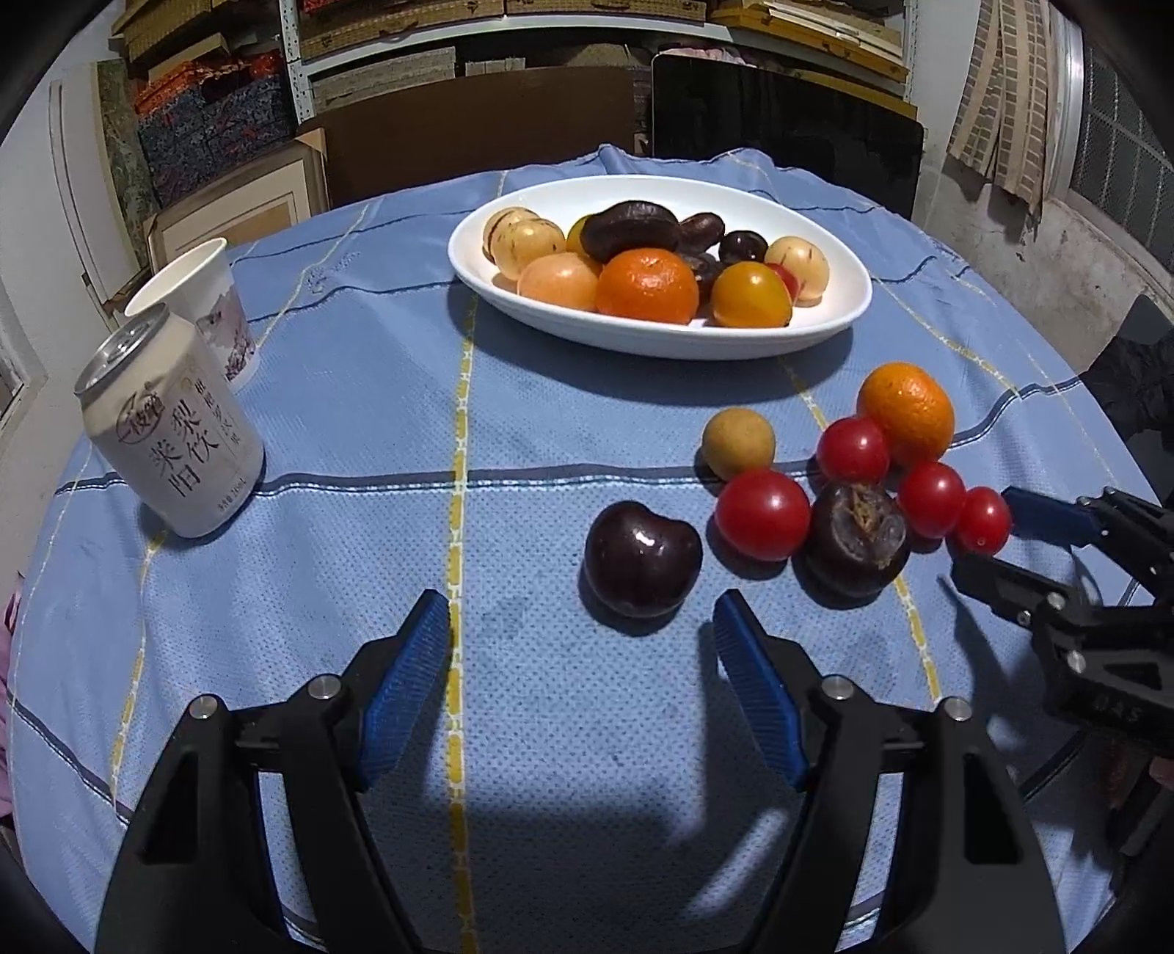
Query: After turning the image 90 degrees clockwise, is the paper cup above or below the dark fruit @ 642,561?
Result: above
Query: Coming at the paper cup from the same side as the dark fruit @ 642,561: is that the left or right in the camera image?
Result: right
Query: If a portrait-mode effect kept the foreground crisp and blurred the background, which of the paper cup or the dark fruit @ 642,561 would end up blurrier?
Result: the paper cup
